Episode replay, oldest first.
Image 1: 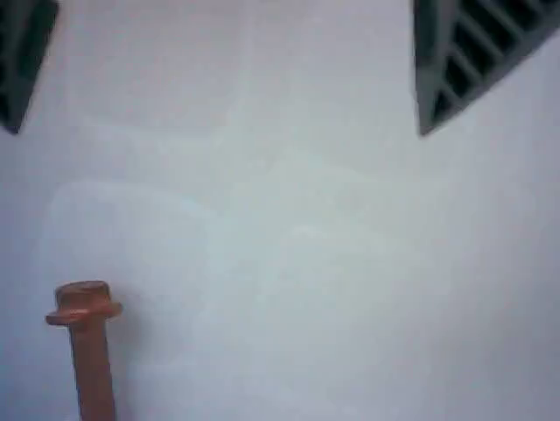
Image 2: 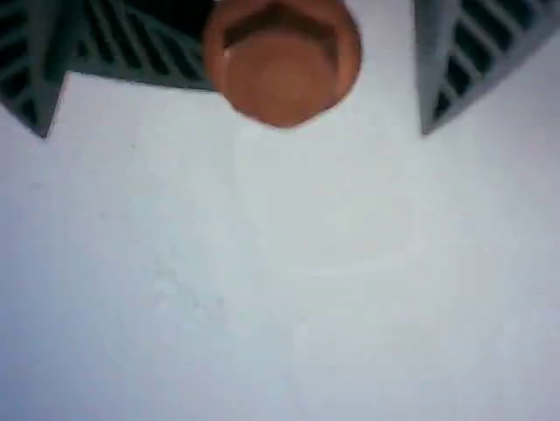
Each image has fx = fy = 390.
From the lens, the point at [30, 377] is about 15.7cm away.
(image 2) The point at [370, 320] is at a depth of 20.5cm.
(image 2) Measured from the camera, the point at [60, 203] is 17.8cm away.
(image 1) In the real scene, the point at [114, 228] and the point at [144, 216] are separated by 1.6cm, point to point.
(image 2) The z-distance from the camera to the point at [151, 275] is 18.1cm.
